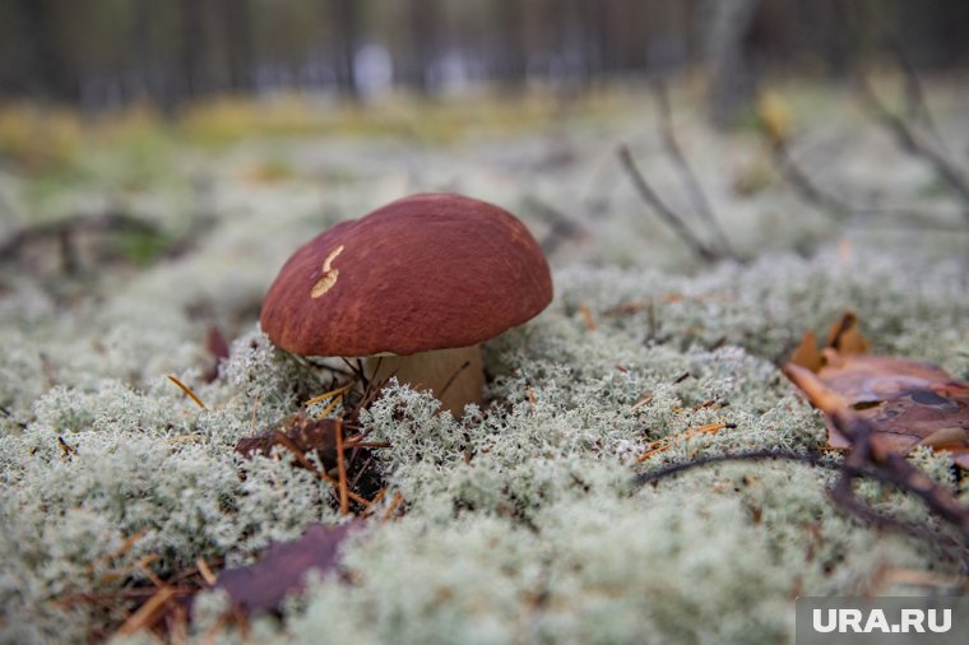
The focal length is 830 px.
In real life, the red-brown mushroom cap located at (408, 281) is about 89 mm long.
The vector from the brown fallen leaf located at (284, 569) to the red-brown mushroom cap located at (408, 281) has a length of 91 mm.
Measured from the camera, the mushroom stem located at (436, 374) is 279 mm away.
